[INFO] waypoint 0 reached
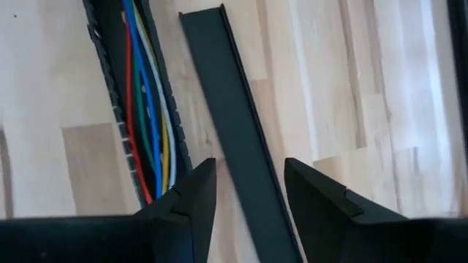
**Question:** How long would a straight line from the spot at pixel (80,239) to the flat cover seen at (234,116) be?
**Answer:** around 23.7 cm

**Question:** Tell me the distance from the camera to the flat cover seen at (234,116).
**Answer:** around 26.9 cm

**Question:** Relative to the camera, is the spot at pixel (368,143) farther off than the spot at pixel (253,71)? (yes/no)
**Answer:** yes

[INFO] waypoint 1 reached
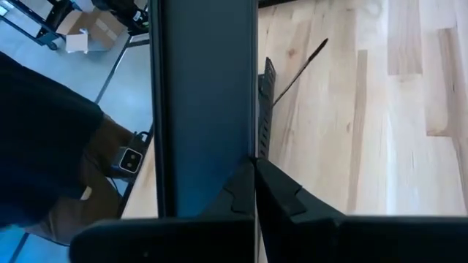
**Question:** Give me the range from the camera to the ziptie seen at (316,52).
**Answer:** around 45.3 cm

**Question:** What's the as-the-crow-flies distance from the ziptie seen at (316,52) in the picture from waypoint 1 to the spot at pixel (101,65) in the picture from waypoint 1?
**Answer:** around 292.6 cm

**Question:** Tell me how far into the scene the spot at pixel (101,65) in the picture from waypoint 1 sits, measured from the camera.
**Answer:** around 277.0 cm

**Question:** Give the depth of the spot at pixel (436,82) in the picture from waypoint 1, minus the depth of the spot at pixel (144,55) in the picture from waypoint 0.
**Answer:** 9.4 cm

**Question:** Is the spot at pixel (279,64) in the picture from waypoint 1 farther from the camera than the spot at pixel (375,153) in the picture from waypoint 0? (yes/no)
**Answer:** yes

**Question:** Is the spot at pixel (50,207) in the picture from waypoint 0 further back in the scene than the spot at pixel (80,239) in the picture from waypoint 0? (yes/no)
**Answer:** yes

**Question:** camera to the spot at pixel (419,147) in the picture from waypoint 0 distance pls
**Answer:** around 34.1 cm

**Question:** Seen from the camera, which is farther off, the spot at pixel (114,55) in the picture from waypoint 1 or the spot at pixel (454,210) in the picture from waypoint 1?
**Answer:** the spot at pixel (114,55) in the picture from waypoint 1

